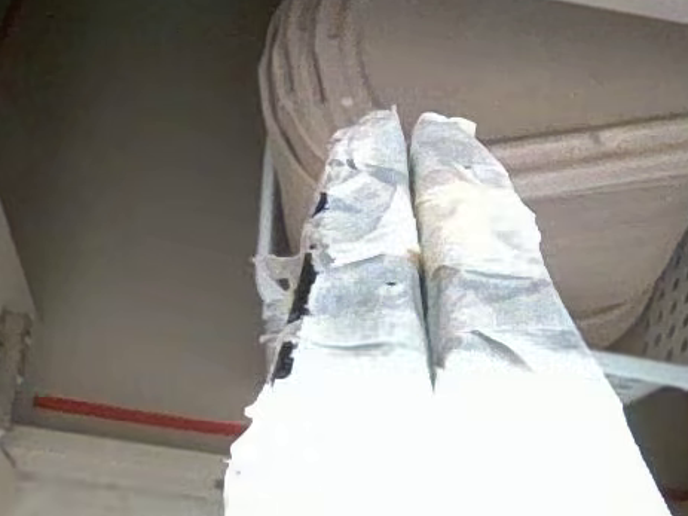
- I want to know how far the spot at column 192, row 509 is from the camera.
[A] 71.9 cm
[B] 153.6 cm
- A
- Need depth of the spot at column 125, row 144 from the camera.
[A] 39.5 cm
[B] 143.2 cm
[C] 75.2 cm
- C
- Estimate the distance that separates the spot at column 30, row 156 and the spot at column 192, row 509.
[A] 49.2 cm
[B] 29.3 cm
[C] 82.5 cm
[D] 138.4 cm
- B
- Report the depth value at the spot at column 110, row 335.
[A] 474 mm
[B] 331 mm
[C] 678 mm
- C
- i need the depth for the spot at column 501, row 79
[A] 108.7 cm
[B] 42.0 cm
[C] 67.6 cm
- B
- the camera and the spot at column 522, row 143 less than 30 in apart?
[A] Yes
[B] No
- A
